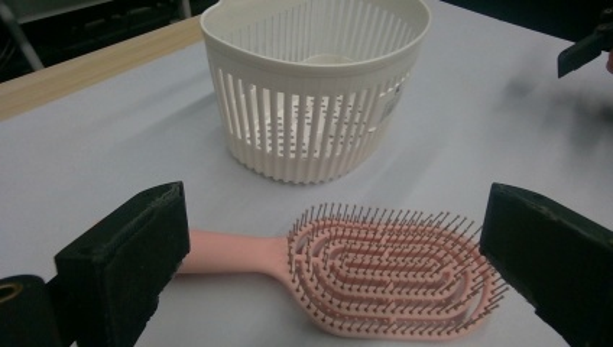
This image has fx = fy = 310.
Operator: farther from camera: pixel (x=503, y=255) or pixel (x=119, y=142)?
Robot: Pixel (x=119, y=142), by depth.
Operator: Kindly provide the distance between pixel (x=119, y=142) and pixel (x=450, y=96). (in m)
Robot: It comes to 0.318 meters.
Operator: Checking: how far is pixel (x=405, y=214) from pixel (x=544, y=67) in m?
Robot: About 0.331 meters, straight-line.
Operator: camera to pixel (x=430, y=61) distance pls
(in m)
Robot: Its depth is about 0.379 meters.
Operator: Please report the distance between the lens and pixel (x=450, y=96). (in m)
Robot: Its depth is about 0.333 meters.
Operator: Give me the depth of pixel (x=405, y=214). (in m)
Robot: 0.225 meters, roughly.
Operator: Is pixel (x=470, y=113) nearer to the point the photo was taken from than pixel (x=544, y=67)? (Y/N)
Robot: Y
